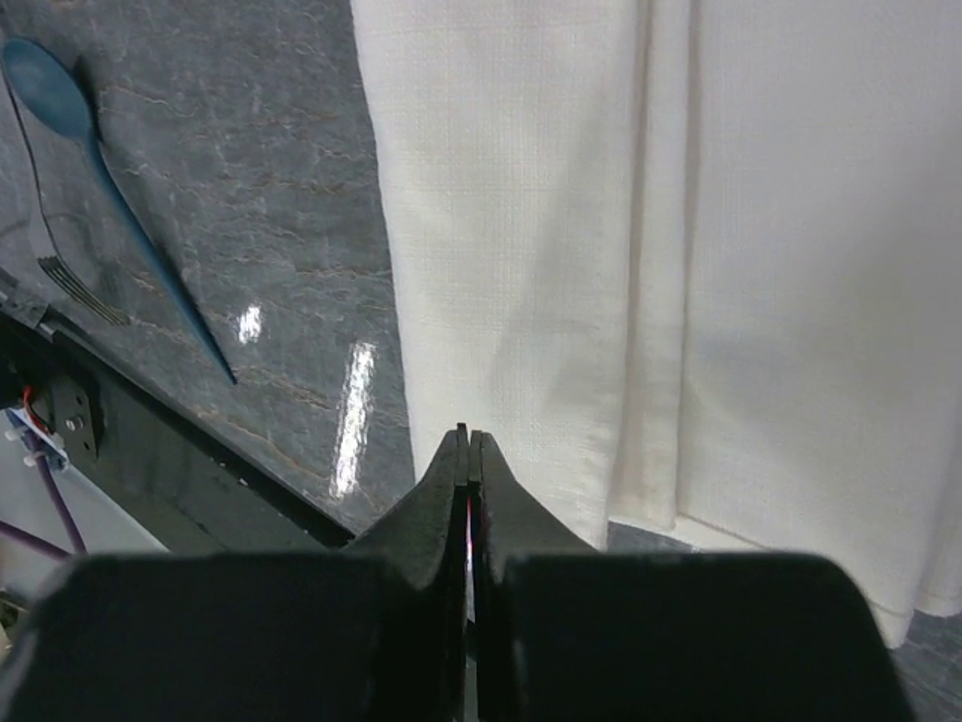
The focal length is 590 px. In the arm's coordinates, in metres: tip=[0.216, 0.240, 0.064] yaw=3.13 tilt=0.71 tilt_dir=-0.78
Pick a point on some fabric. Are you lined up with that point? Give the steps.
Fabric: at (672, 217)
Spot straight below the gripper: (535, 390)
Gap right in the picture ≈ 0.030 m
Gap up in the picture ≈ 0.052 m
Picture right, in the arm's axes = (cos(yaw), sin(yaw)) = (cos(3.13), sin(3.13)) = (-1.000, 0.012)
Picture up, in the arm's axes = (-sin(yaw), cos(yaw)) = (-0.012, -1.000)
Move = gap right × picture right + gap up × picture up = 0.030 × (-1.000, 0.012) + 0.052 × (-0.012, -1.000) = (-0.031, -0.052) m
Goal = tip + move = (0.216, 0.240) + (-0.031, -0.052) = (0.185, 0.188) m
Distance to move = √((-0.031)² + (-0.052)²) = 0.061 m
Lined up (within 0.02 m)? 0.061 ≥ 0.02, so no
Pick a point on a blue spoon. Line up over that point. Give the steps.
Blue spoon: at (45, 86)
Spot straight below the gripper: (535, 390)
Gap right in the picture ≈ -0.246 m
Gap up in the picture ≈ 0.091 m
Picture right, in the arm's axes = (cos(yaw), sin(yaw)) = (cos(3.13), sin(3.13)) = (-1.000, 0.012)
Picture up, in the arm's axes = (-sin(yaw), cos(yaw)) = (-0.012, -1.000)
Move = gap right × picture right + gap up × picture up = -0.246 × (-1.000, 0.012) + 0.091 × (-0.012, -1.000) = (0.245, -0.094) m
Goal = tip + move = (0.216, 0.240) + (0.245, -0.094) = (0.461, 0.146) m
Distance to move = √(0.245² + (-0.094)²) = 0.262 m
Lined up to begin with (within 0.02 m)? 0.262 ≥ 0.02, so no
